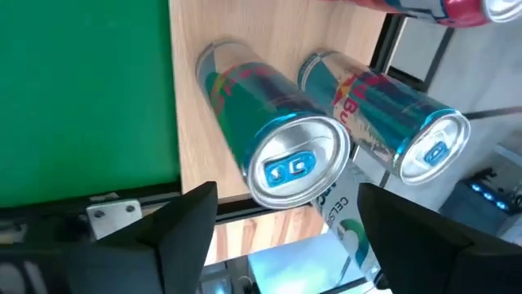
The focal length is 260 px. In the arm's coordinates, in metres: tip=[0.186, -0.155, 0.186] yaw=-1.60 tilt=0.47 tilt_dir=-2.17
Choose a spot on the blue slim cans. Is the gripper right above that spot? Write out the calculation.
Blue slim cans: pixel (280, 151)
Spot straight below the gripper: (277, 174)
Error right in the image: about 0.002 m
Error up in the image: about 0.011 m
Image right, in the arm's axes = (cos(yaw), sin(yaw)) = (cos(-1.60), sin(-1.60)) = (-0.029, -1.000)
Image up, in the arm's axes = (-sin(yaw), cos(yaw)) = (1.000, -0.029)
Move = error right * image right + error up * image up = 0.002 * (-0.029, -1.000) + 0.011 * (1.000, -0.029) = (0.011, -0.002) m
New position = tip + move = (0.186, -0.155) + (0.011, -0.002) = (0.197, -0.157) m
Length of the move = sqrt(0.011^2 + (-0.002)^2) = 0.011 m
Lined up (within 0.02 m)? 0.011 < 0.02, so yes
